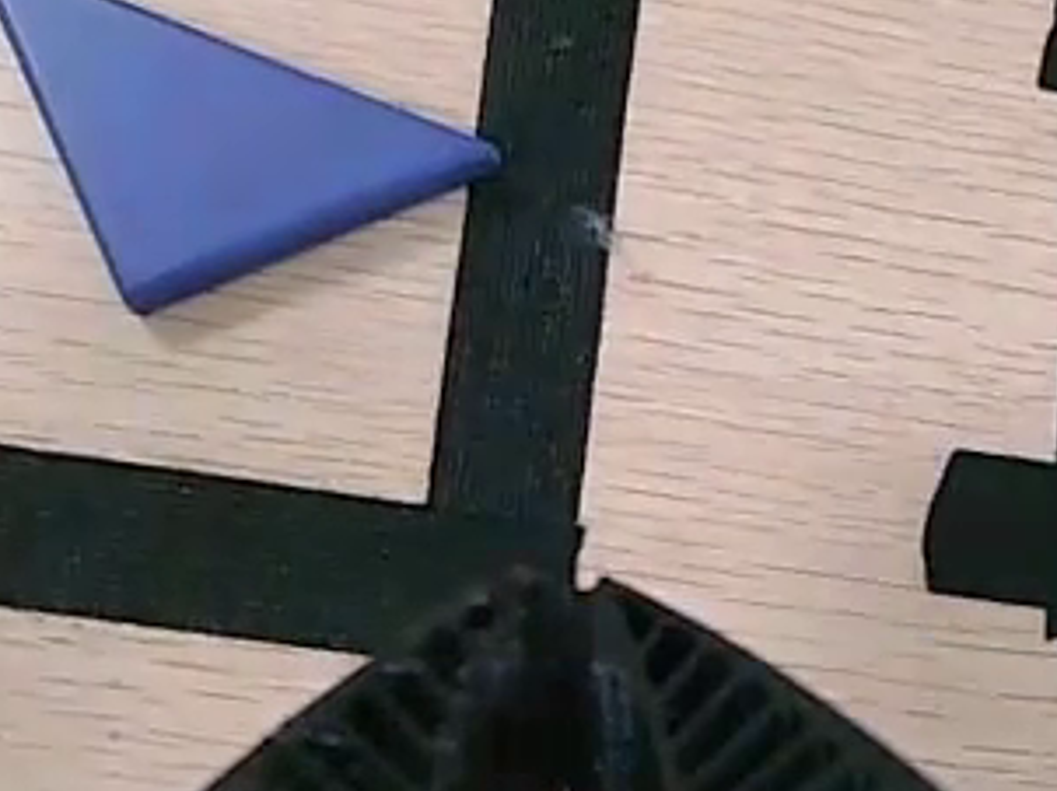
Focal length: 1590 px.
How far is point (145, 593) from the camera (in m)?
0.186
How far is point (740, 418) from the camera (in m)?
0.199
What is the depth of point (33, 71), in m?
0.188
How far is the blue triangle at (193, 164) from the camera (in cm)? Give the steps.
Actual size ≈ 3.4 cm
Edges: (136, 313), (240, 46)
Size in pixels = √((240 - 136)² + (313 - 46)²) = 287 px
Distance from the camera = focal length · actual size / size in pixels = 1590 · 3.4 / 287 = 18.8 cm
